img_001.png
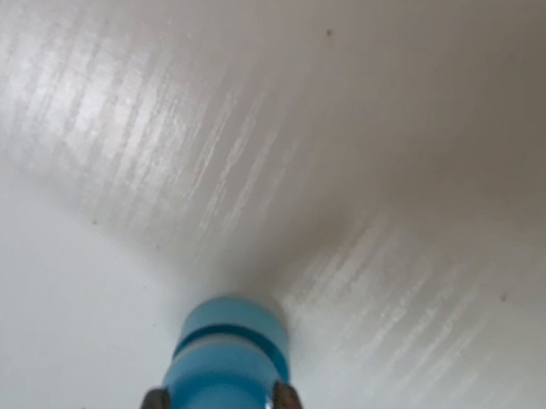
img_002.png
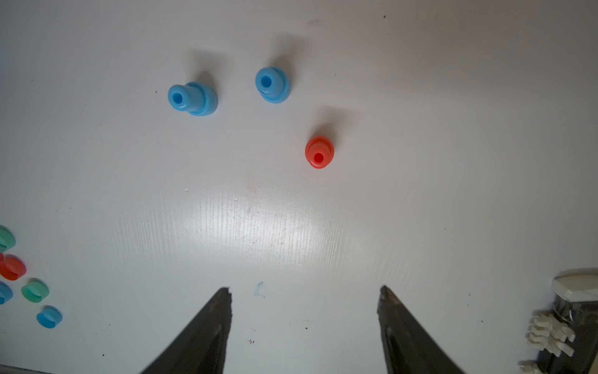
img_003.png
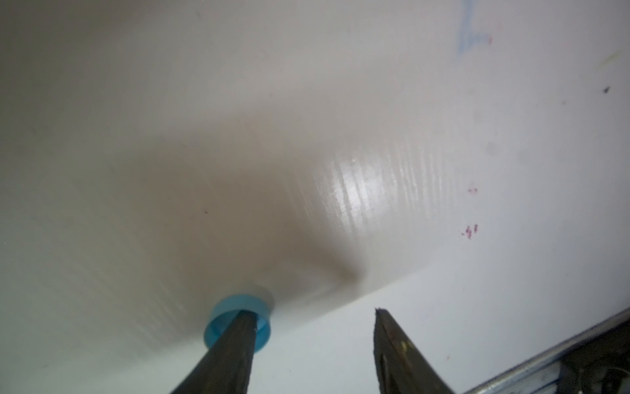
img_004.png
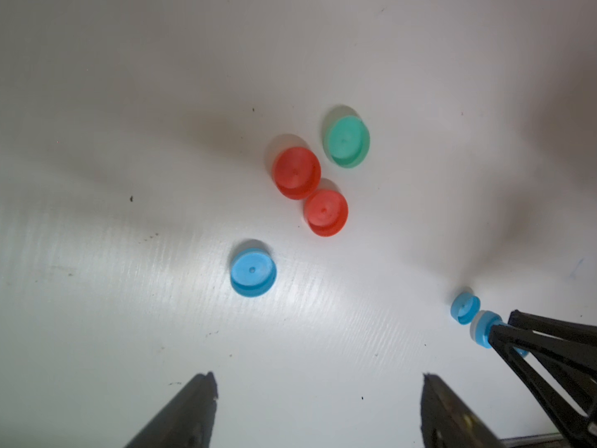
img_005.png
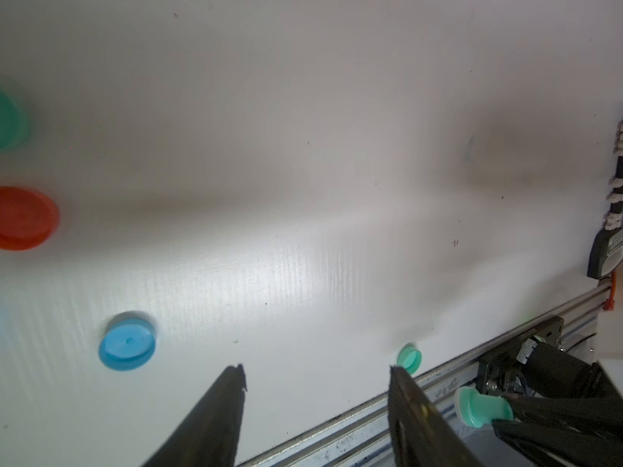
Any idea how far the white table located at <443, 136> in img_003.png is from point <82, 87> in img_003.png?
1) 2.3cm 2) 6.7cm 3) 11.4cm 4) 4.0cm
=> 3) 11.4cm
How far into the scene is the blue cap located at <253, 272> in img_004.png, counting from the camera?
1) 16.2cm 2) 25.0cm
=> 1) 16.2cm
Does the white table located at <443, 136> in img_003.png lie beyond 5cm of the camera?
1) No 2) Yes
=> 2) Yes
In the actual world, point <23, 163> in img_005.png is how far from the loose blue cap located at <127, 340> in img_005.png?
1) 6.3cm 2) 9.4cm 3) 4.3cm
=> 2) 9.4cm
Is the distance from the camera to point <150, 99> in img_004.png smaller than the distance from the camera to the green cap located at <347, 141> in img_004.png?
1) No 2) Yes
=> 2) Yes
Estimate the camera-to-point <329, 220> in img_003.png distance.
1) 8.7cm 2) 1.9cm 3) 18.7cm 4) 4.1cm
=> 1) 8.7cm
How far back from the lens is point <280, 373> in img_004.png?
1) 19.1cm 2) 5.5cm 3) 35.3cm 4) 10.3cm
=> 1) 19.1cm
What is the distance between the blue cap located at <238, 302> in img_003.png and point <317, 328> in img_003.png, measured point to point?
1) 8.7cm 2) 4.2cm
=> 2) 4.2cm
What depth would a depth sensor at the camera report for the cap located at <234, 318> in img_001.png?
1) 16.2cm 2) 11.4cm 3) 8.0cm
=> 2) 11.4cm
